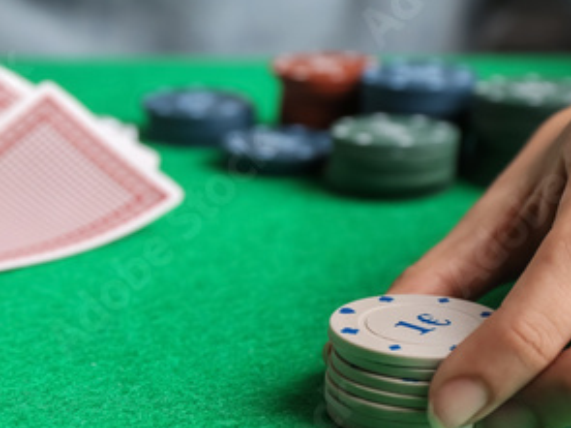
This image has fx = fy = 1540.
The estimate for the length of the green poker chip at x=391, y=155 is 4 centimetres.
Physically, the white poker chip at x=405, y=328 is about 3 centimetres in length.
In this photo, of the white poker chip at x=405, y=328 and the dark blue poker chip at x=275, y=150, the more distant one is the dark blue poker chip.
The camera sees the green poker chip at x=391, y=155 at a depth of 48 centimetres.
